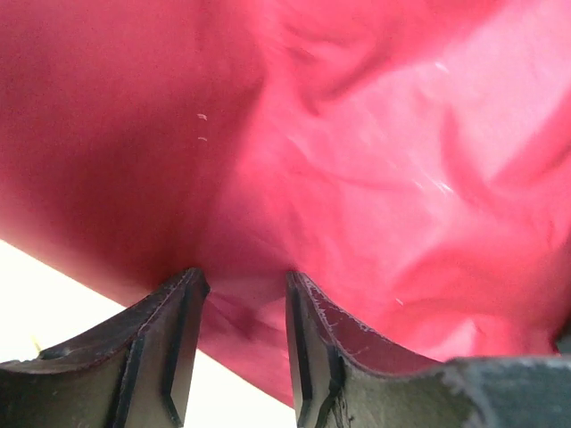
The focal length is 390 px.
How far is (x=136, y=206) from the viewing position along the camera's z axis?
134 mm

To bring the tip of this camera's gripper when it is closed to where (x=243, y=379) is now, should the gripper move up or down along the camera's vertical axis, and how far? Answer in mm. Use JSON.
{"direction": "down", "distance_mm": 48}

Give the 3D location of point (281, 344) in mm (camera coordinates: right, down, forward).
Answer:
(-2, 56, 164)

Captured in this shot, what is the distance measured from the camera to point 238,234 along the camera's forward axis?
14.7cm

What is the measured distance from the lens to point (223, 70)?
0.414ft

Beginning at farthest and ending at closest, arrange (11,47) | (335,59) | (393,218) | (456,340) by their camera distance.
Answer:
(456,340) > (393,218) > (335,59) > (11,47)

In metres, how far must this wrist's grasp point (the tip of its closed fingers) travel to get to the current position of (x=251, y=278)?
0.006

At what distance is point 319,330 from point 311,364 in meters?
0.016

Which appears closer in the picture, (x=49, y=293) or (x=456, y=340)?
(x=49, y=293)

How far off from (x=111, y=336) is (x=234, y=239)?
72 millimetres

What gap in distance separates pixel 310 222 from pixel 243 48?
6.7 centimetres

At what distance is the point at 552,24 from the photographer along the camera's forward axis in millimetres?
141

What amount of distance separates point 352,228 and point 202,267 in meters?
0.061

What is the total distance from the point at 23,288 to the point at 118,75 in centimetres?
8.8

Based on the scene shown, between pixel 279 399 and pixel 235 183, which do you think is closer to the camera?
pixel 235 183

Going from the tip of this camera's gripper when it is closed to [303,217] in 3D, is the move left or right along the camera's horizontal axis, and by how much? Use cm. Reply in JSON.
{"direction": "right", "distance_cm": 2.3}

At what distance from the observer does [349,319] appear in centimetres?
9.5

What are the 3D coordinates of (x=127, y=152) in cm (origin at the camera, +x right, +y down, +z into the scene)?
(-5.3, -2.1, 12.6)

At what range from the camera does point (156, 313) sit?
9.5 centimetres

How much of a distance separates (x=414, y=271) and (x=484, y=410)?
134 mm

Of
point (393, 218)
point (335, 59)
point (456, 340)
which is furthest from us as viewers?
point (456, 340)

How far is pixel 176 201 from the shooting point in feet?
0.452

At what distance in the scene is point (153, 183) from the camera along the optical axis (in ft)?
0.436

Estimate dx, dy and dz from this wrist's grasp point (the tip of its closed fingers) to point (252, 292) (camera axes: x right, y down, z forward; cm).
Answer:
(0.3, 0.7, 0.8)

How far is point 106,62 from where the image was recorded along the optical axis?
0.114 meters

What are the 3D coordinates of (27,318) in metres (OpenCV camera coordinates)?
(-0.099, 0.040, 0.141)

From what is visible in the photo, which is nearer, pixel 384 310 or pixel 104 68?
pixel 104 68
